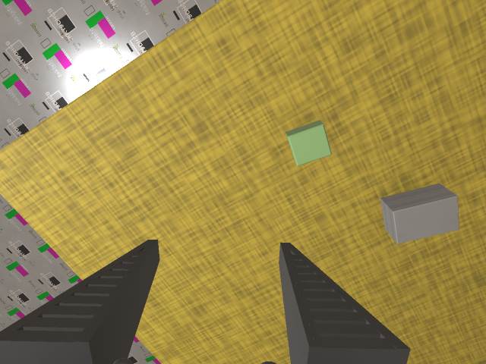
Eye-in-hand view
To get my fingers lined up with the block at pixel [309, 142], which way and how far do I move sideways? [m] right by 0.084 m
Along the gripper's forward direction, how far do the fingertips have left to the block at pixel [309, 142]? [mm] 232 mm
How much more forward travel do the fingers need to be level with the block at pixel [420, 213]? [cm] 21.8 cm
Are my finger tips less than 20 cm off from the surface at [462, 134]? no
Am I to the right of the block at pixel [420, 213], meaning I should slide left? no
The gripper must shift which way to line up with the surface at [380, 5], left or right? right
